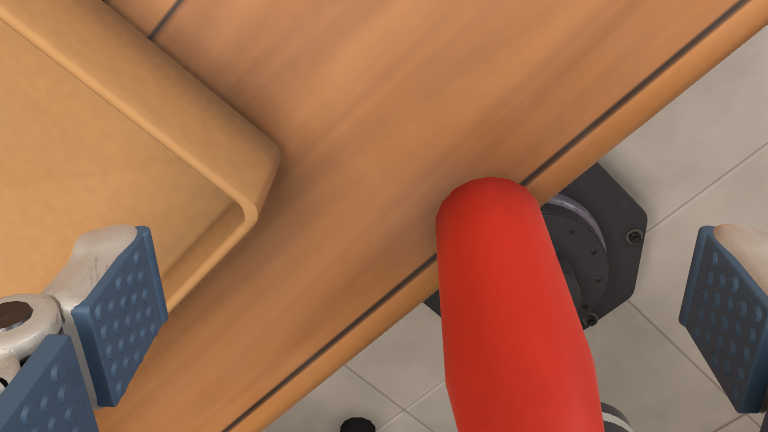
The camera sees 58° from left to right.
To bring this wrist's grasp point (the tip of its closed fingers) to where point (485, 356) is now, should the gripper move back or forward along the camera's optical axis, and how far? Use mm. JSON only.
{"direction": "forward", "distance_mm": 46}

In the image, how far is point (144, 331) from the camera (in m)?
0.13

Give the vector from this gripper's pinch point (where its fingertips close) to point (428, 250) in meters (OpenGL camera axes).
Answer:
(0.011, -0.003, -0.150)

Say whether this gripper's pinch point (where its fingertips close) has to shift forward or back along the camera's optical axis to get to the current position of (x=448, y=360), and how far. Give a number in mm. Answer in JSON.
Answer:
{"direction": "forward", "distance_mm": 62}

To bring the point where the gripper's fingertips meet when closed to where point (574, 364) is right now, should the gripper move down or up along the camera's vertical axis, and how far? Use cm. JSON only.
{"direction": "down", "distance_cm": 2.8}

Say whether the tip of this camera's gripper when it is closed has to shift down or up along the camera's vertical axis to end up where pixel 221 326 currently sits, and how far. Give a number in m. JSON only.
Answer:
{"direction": "down", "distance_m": 0.039}

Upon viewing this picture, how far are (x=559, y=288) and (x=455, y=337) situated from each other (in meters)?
0.04

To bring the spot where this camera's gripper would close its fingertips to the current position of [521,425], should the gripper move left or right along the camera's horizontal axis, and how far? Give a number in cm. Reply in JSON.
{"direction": "right", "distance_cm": 2.6}

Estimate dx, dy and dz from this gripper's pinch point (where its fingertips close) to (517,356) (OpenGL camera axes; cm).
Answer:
(2.8, -2.6, -4.2)

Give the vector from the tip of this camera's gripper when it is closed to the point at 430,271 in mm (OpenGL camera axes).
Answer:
(13, -13, -155)

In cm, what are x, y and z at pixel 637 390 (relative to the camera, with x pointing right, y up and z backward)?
(46.5, -32.0, -126.0)

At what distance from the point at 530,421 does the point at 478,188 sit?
11.6 centimetres

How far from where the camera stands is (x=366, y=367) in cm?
125.5

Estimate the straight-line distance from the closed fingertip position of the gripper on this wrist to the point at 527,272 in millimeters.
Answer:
82

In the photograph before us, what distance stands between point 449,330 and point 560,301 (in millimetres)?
34

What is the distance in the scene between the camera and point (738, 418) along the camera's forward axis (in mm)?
1285

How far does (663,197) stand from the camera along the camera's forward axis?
107.1 centimetres

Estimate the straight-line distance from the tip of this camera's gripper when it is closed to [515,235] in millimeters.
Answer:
100

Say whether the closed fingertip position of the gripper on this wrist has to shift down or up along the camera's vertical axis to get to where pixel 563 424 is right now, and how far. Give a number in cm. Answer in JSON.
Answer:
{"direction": "down", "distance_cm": 3.9}

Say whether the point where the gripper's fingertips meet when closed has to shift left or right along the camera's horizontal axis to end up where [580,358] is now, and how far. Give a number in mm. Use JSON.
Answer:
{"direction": "right", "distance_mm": 46}
